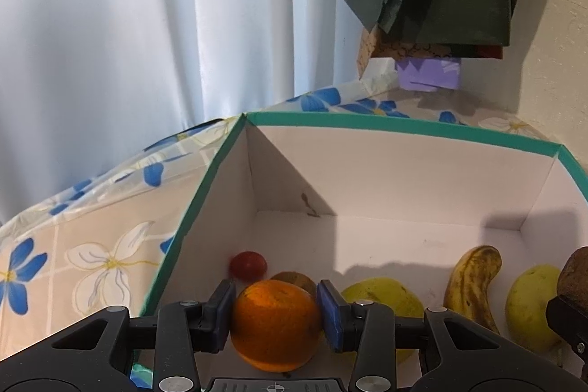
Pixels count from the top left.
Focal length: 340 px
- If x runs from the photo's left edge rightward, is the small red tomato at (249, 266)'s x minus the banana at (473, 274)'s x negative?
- Yes.
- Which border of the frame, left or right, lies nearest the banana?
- Right.
